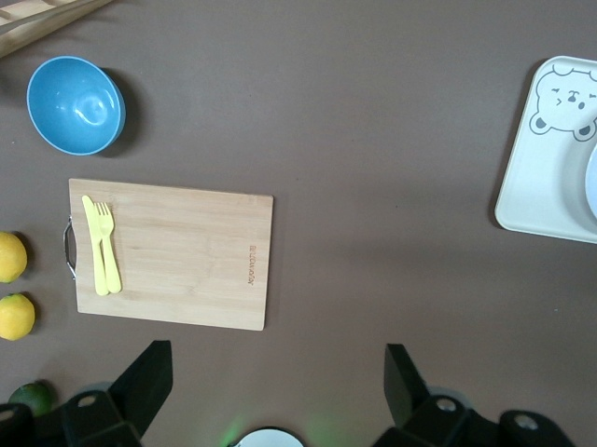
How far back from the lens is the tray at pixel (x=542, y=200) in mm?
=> 579 millimetres.
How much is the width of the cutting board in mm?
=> 324 millimetres.
